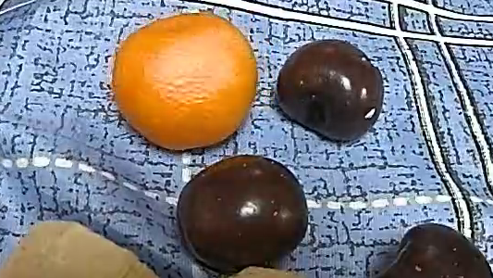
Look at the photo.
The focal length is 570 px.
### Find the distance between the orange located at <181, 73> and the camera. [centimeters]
Maybe 12.7 centimeters.

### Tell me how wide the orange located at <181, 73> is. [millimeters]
It measures about 34 millimeters.

